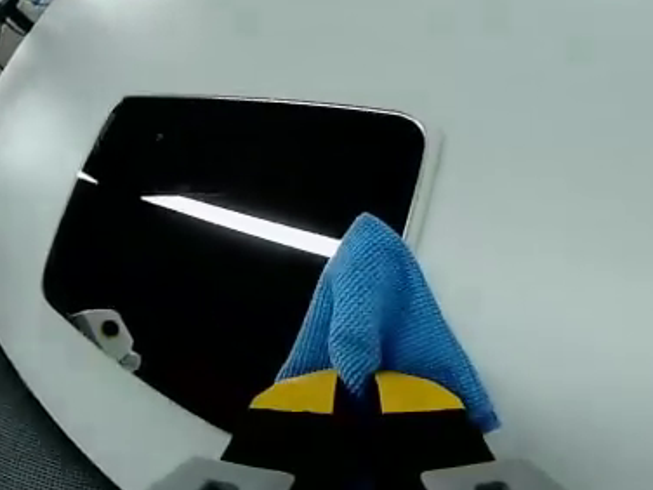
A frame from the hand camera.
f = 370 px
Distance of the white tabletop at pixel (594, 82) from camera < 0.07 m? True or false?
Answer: False.
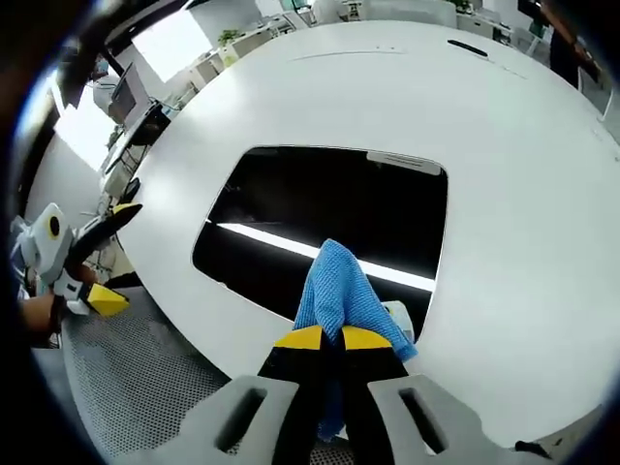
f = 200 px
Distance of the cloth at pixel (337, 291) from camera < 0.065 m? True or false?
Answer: False.
